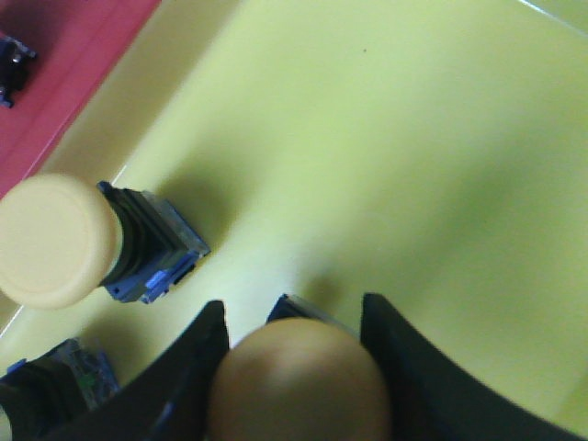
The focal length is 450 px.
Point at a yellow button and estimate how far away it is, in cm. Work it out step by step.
Location: (60, 227)
Opposite edges: (60, 175), (60, 307)
Span in the image = 307 - 175 = 132 px
Actual span ~ 3.7 cm
Depth = focal length * actual span / span in the image = 450 * 3.7 / 132 = 12.6 cm
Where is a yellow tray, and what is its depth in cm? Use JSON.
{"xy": [350, 147], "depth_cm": 19.2}
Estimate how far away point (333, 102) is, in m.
0.196
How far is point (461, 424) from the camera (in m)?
0.062
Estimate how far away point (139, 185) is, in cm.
20.7
